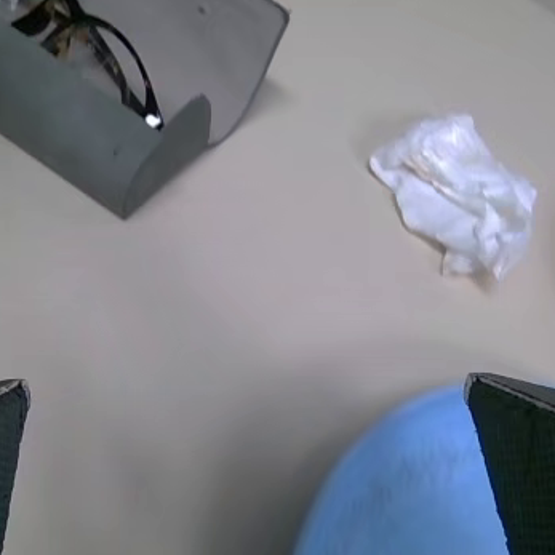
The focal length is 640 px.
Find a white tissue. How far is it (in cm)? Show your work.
Position in the image: (463, 200)
Edge pixels: (410, 132), (515, 263)
Size in the image = √((515 - 410)² + (263 - 132)²) = 168 px
Real size ≈ 7.5 cm
Depth = focal length · real size / size in the image = 640 · 7.5 / 168 = 28.6 cm
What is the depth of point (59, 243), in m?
0.219
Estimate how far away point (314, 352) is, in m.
0.221
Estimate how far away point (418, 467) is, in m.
0.187
